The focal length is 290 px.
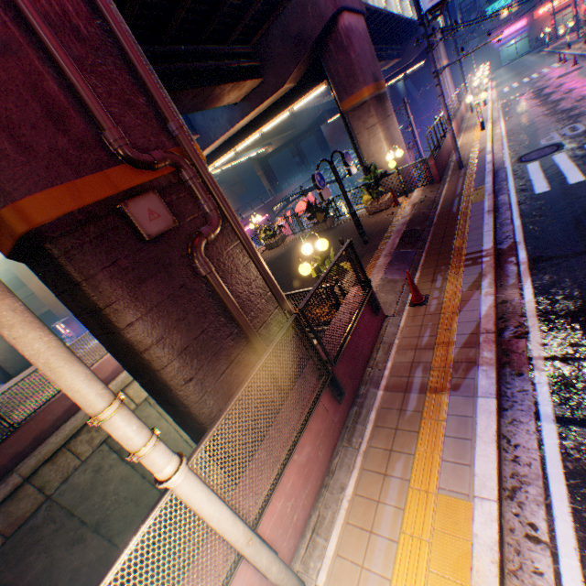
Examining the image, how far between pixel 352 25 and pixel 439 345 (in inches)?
561

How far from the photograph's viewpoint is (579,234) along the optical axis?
6383mm

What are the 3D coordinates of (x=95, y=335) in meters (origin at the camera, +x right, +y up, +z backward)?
(-3.17, -0.68, -4.71)

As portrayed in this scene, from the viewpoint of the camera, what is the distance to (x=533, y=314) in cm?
523

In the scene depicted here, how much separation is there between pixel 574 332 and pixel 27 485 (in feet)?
48.7

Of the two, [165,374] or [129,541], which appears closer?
[129,541]

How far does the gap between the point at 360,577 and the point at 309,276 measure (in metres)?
8.69

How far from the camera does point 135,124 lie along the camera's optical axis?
175 inches

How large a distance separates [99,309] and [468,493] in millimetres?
5100

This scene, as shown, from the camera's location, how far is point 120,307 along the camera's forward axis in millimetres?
4000

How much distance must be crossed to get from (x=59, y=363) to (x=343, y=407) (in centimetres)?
412

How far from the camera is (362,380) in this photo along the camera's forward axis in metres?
5.54

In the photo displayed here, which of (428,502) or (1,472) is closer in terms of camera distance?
(428,502)

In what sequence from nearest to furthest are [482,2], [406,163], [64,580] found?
[64,580] < [406,163] < [482,2]

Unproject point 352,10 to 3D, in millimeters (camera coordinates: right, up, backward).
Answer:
(2504, 11975, -12422)

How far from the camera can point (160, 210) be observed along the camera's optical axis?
4.42 m

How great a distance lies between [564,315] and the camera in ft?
16.1

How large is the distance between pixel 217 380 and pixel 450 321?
14.8 feet

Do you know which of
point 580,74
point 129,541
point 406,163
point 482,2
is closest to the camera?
point 129,541

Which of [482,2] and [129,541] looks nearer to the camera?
[129,541]

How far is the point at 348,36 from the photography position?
39.8ft

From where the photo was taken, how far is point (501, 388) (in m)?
4.37

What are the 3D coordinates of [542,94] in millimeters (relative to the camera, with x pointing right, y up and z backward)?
(16579, 13172, -19469)
